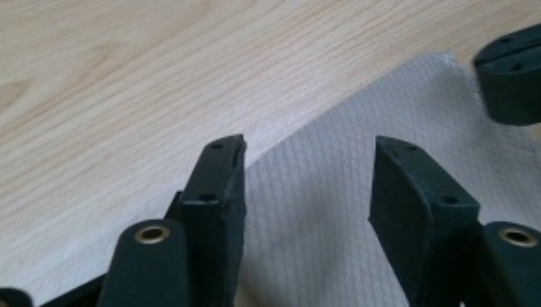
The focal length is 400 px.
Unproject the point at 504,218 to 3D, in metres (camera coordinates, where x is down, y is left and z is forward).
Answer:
(0.022, -0.078, 0.133)

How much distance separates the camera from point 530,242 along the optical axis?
0.216ft

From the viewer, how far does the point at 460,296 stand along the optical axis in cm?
7.4

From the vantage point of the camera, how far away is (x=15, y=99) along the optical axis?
14.8 centimetres

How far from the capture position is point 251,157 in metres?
0.146

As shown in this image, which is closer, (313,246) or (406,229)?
(406,229)

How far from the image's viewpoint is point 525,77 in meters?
0.117

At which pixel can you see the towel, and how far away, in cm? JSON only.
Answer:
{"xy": [322, 231], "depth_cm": 13.0}

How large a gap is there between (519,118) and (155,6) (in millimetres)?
152

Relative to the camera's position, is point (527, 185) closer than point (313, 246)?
No

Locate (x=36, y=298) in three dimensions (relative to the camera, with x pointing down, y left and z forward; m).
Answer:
(0.041, 0.067, 0.115)

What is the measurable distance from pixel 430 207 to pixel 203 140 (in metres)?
0.094

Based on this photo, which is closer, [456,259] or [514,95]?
[456,259]

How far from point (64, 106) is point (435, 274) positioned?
136 mm

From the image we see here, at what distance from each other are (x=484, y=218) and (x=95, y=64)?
0.154 m

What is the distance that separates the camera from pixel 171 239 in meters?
0.067

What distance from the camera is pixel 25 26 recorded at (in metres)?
0.167

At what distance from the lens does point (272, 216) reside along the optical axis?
4.95 inches
